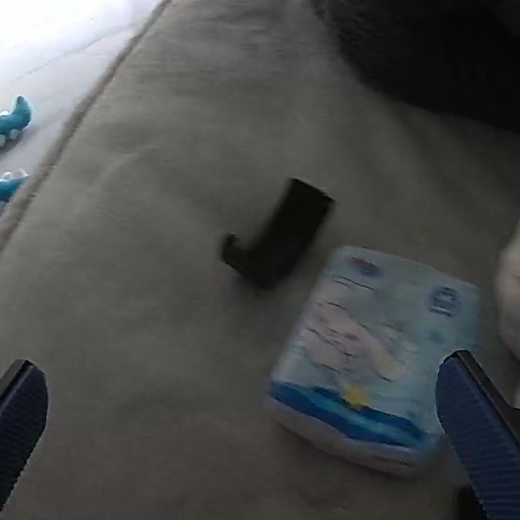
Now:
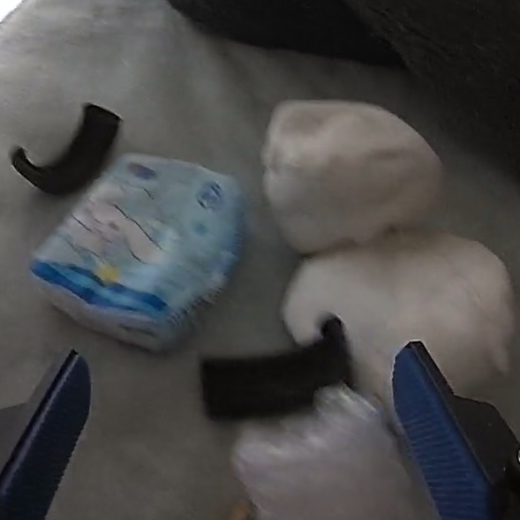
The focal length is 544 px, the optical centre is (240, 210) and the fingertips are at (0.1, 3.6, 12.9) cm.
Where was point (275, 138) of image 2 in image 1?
out of view
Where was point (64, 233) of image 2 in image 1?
[300, 346]
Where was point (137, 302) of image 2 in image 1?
[393, 430]
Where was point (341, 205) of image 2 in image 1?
out of view
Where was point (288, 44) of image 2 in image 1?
[460, 111]
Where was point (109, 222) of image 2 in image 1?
[346, 331]
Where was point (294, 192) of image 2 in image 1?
out of view
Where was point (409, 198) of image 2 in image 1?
out of view
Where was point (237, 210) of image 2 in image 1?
[474, 318]
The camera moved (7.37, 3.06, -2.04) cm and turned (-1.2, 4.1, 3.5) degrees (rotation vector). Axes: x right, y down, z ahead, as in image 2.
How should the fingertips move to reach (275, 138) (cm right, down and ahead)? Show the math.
In image 1: out of view, so can't triangulate
Estimated depth ≈ 19.5 cm
Right of the camera = (x − centre x) × depth / focal length = (275 − 240) × 19.5 / 544 = 1.3 cm
Down from the camera = (y − centre y) × depth / focal length = (138 − 210) × 19.5 / 544 = -2.6 cm
From the fingertips = (right, down, depth) − fingertips = (1.3, -2.6, 19.5) − (0.1, 3.6, 12.9) = (1.2, -6.2, 6.6) cm
Would the fingertips close on that exact spot? no
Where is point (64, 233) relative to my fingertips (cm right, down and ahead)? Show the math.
In image 1: (300, 346)
Lens distortion: small
With the camera's turn undone = (300, 346) rotated by (1.2, -4.1, -3.5) degrees = (268, 331)
Parallax in x = 268 − 64 = 204 px
Pixels from centre = 268 − 240 = 28 px
Depth = (focal length × move right − pixels from centre × move ahead) / parallax = (544 × 7.37 − 28 × (-2.04)) / 204 = (4009.28 − (-57.12)) / 204 = 4066.4 / 204 = 19.9 cm
Right of the camera ≈ -6.7 cm
Down from the camera ≈ 0.9 cm
From the fingertips = (right, down, depth) − fingertips = (-6.7, 0.9, 19.9) − (0.1, 3.6, 12.9) = (-6.8, -2.7, 7.0) cm
Would the fingertips close on that exact spot? no
